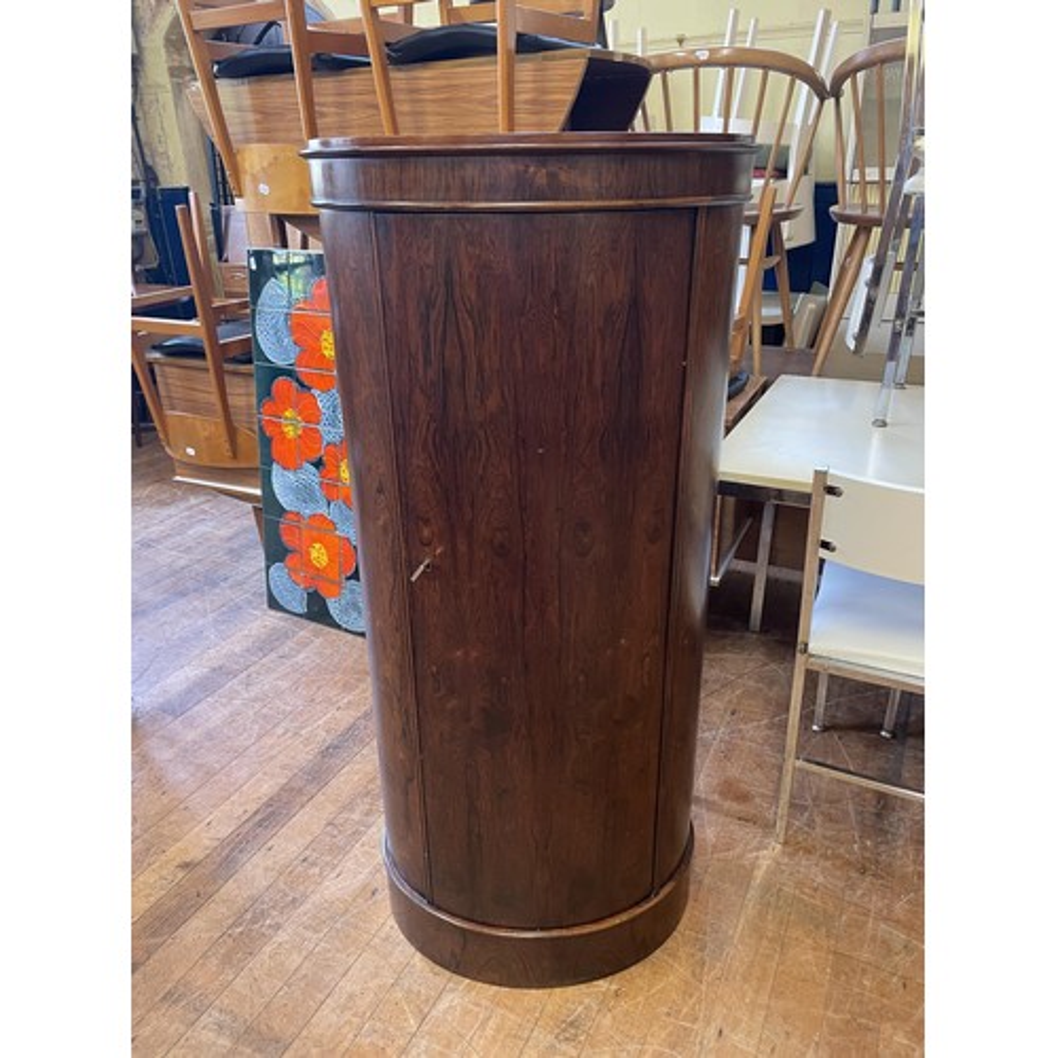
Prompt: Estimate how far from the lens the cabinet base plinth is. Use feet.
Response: It's about 7.7 feet away.

